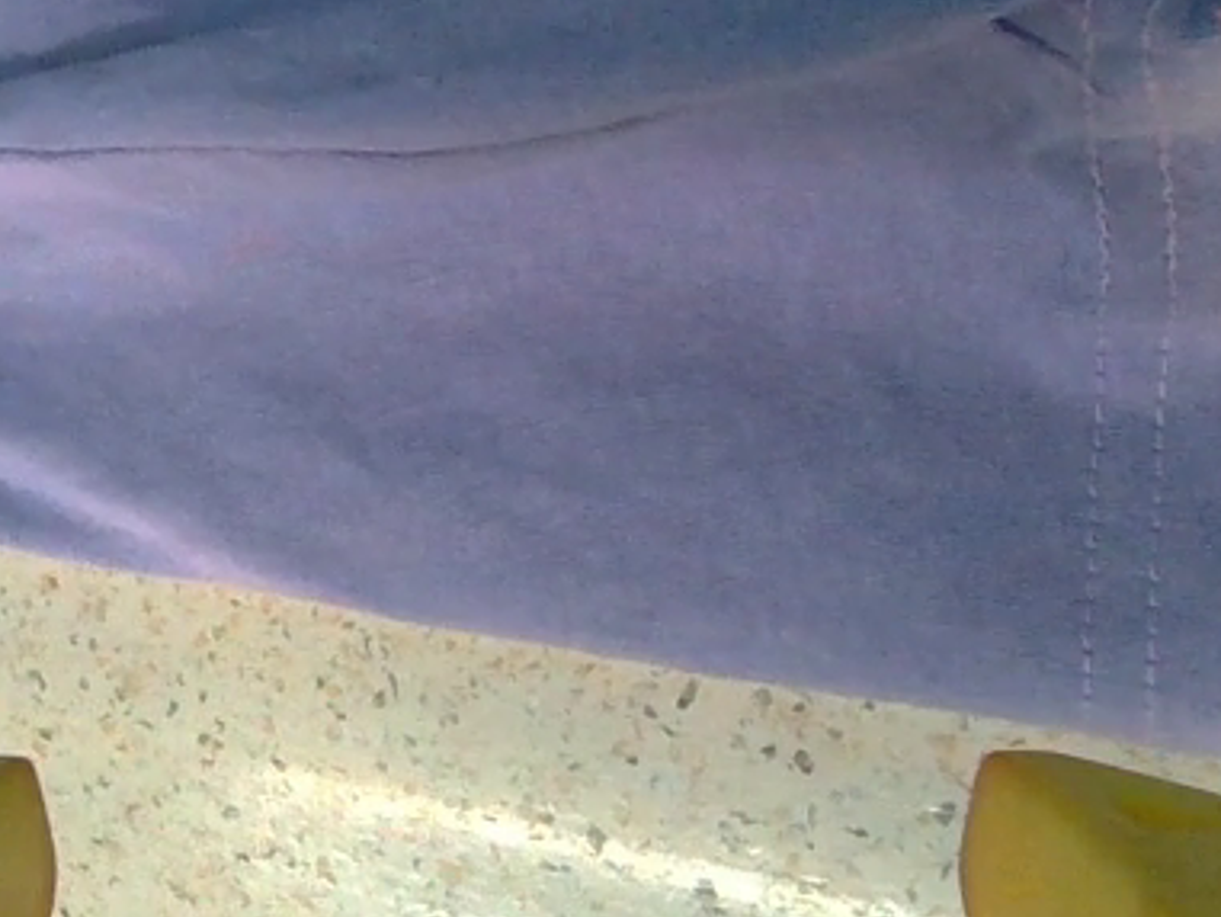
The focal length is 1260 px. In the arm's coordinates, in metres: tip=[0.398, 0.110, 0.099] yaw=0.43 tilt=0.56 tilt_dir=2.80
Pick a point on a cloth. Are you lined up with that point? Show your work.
Cloth: at (847, 235)
Where the gripper would land: (759, 556)
Offset right in the image ~ 0.011 m
Offset up in the image ~ 0.044 m
Image right, in the arm's axes = (cos(yaw), sin(yaw)) = (cos(0.43), sin(0.43)) = (0.909, 0.417)
Image up, in the arm's axes = (-sin(yaw), cos(yaw)) = (-0.417, 0.909)
Move = offset right * image right + offset up * image up = 0.011 * (0.909, 0.417) + 0.044 * (-0.417, 0.909) = (-0.008, 0.045) m
Goal = tip + move = (0.398, 0.110) + (-0.008, 0.045) = (0.390, 0.155) m
Length of the move = sqrt((-0.008)**2 + 0.045**2) = 0.046 m
Lined up (within 0.02 m)? 0.046 >= 0.02, so no
